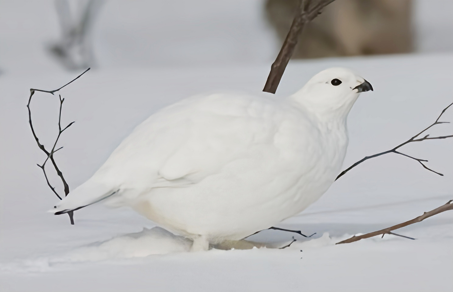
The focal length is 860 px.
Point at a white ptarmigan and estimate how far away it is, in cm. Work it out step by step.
Position in the image: (228, 160)
Edges: (51, 210), (371, 88)
Size in the image = sqrt((371 - 51)^2 + (210 - 88)^2) = 342 px
Physical size: about 31.6 cm
Depth = focal length * physical size / size in the image = 860 * 31.6 / 342 = 79.5 cm
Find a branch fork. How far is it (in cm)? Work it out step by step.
Position in the image: (54, 146)
Edges: (50, 91), (71, 224)
Size in the image = sqrt((71 - 50)^2 + (224 - 91)^2) = 135 px
Physical size: about 15.6 cm
Depth = focal length * physical size / size in the image = 860 * 15.6 / 135 = 99.4 cm
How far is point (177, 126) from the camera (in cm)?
80.3
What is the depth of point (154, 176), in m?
0.783
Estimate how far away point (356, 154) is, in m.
1.347
